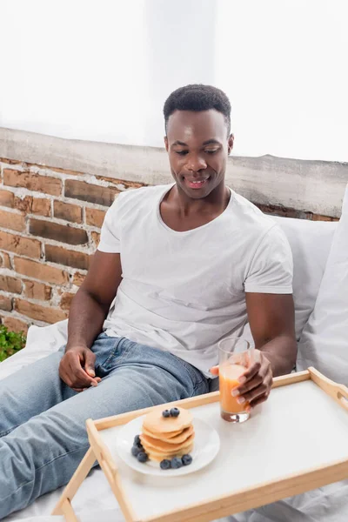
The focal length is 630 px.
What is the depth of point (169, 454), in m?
1.009
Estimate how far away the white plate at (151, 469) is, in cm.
104.3
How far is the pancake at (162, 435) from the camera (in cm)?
100.4
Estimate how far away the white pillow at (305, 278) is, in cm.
163.5
